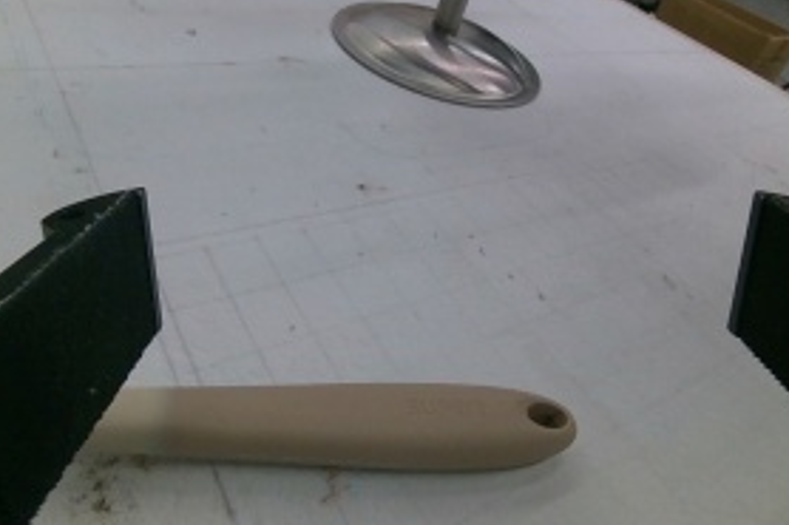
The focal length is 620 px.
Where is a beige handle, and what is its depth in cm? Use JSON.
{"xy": [407, 427], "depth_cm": 16.7}
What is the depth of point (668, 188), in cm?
35.6
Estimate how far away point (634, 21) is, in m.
0.640
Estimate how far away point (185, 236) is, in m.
0.224
